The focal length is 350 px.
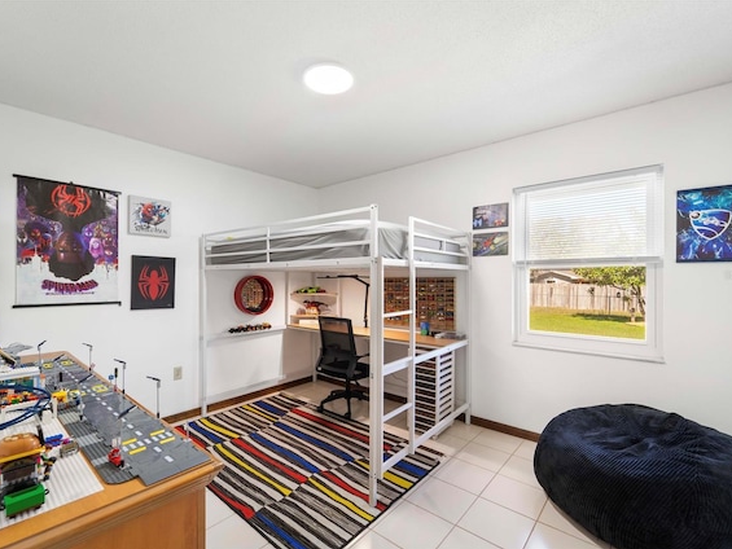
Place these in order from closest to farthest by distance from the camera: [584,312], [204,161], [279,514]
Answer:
[279,514] < [584,312] < [204,161]

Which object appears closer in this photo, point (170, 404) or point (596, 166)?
point (596, 166)

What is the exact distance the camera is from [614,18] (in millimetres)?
1629

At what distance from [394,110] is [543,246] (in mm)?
1664

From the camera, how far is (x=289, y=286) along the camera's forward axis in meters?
4.18

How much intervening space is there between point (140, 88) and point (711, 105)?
3606 mm

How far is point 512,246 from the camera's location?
3020mm

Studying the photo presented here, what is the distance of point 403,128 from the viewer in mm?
2787

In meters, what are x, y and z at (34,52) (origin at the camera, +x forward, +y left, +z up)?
(1.78, 1.76, 1.18)

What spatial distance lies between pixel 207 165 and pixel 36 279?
1711 mm

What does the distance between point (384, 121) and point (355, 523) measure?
267 centimetres

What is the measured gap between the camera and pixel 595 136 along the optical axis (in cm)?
265

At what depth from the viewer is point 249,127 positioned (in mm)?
2711

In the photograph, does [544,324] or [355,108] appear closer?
[355,108]

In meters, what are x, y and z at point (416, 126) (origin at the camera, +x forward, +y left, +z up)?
(2.74, -0.39, 1.17)

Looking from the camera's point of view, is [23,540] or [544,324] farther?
[544,324]

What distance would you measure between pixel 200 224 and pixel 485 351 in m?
2.99

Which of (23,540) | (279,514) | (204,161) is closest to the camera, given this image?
(23,540)

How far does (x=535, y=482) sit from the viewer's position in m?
2.33

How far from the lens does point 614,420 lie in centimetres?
229

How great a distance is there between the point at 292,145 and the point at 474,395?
2.83 m

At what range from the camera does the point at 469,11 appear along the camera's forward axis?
5.11 feet

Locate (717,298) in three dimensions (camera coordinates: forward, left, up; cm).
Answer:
(224, -220, -15)
